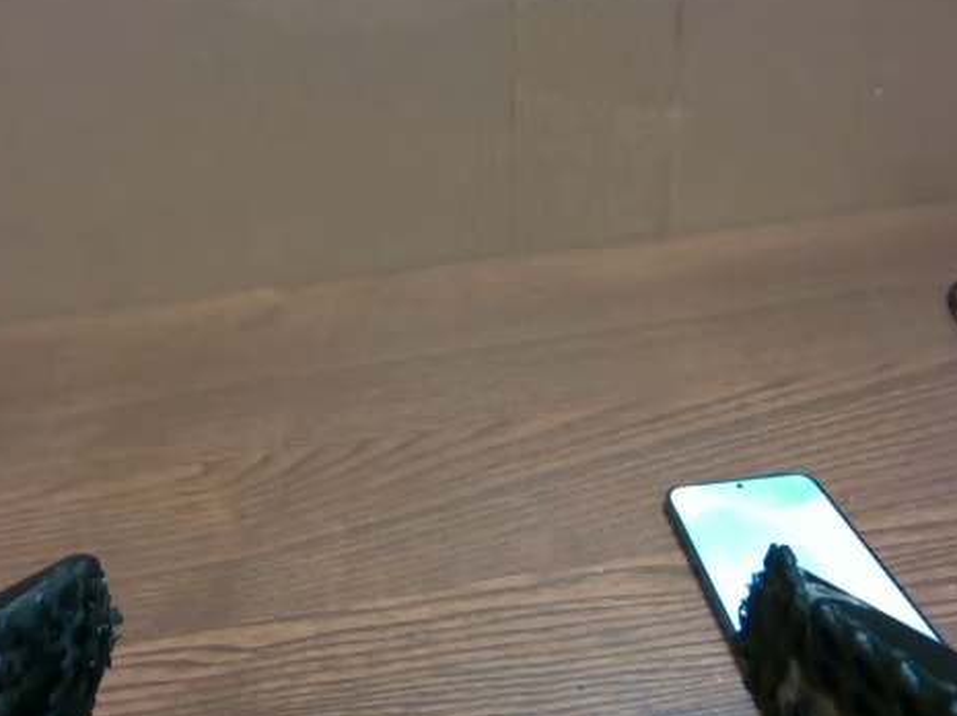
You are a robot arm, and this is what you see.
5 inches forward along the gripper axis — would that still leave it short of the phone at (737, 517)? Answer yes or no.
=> yes
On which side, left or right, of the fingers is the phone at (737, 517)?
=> right
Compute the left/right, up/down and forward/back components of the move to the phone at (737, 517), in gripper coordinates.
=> 5.5 inches to the right, 5.3 inches down, 7.0 inches forward
